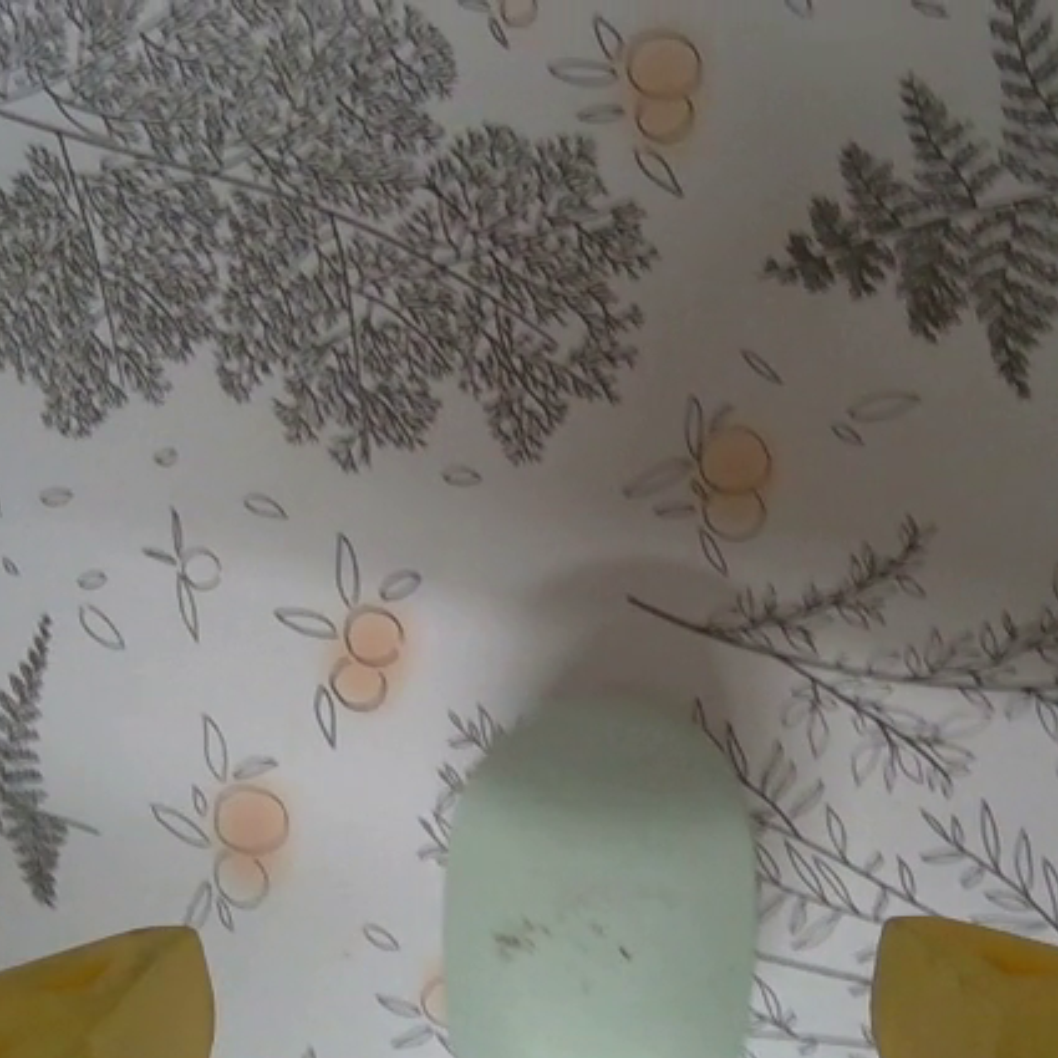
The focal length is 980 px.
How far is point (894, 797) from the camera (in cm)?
13.9
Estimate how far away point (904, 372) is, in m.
0.138
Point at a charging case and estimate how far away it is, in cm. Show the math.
Position in the image: (598, 924)
Edge pixels: (441, 933), (758, 933)
Size in pixels = 758 − 441 = 317 px
Physical size ≈ 4.1 cm
Depth = focal length × physical size ÷ size in pixels = 980 × 4.1 ÷ 317 = 12.7 cm
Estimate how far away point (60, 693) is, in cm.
16.5
